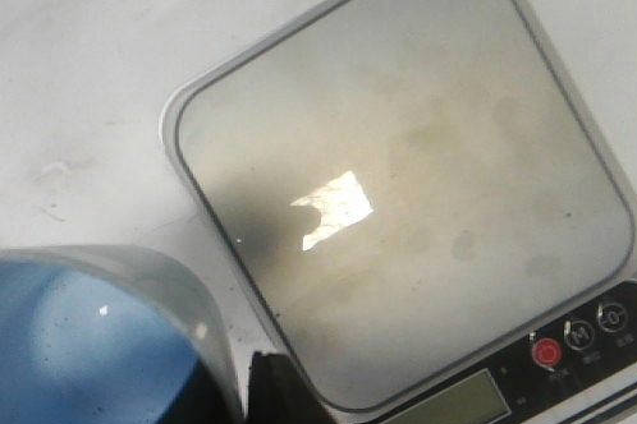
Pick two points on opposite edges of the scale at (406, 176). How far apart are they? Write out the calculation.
True size ≈ 14.2 cm
Opposite edges: (263, 324), (600, 137)
Size in the image = √((600 - 263)² + (324 - 137)²) = 385 px
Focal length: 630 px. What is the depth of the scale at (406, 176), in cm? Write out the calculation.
Distance = focal length × true size / size in the image = 630 × 14.2 / 385 = 23.2 cm
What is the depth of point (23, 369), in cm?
18.0
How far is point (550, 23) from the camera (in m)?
0.266
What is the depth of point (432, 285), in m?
0.236
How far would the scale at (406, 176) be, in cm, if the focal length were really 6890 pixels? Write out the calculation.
Distance = focal length × true size / size in the image = 6890 × 14.2 / 385 = 254.1 cm
